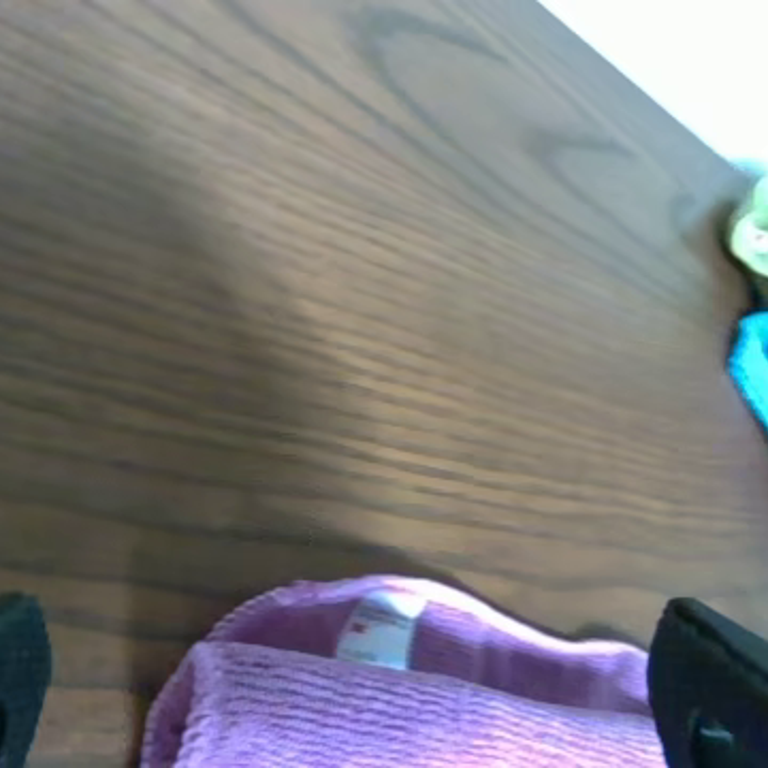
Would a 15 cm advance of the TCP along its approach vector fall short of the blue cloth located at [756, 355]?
yes
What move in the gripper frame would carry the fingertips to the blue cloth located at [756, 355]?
24.7 cm to the right, 9.3 cm down, 30.9 cm forward
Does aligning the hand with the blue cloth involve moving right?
yes
